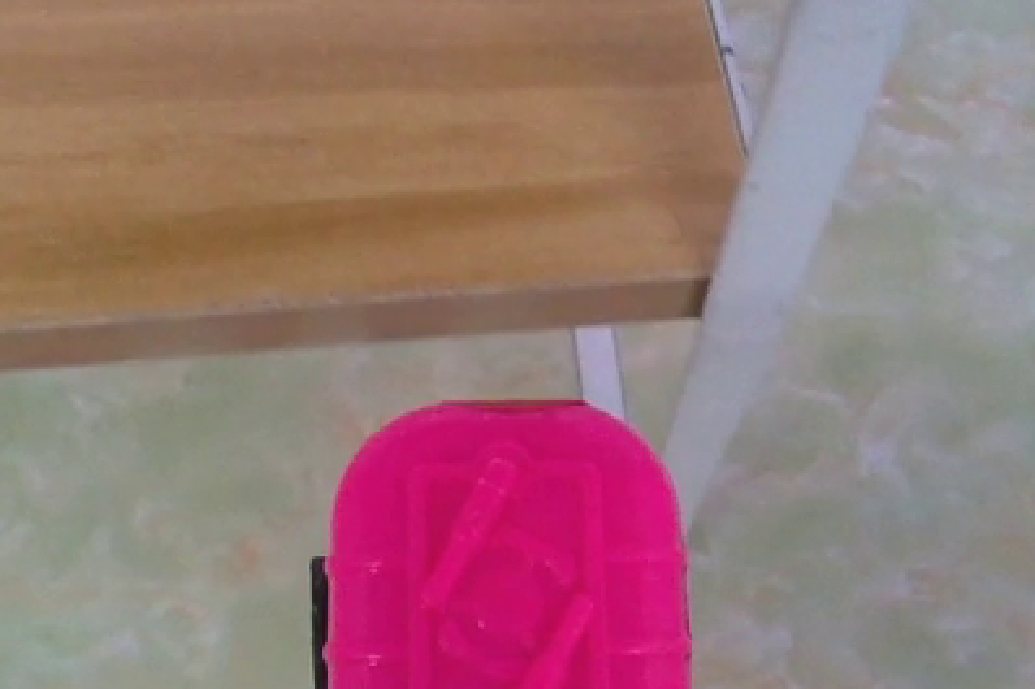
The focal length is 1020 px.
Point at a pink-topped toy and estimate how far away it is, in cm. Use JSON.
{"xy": [510, 638], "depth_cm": 6.8}
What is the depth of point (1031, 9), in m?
0.380
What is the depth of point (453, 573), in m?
0.068
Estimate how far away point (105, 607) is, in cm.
28.4
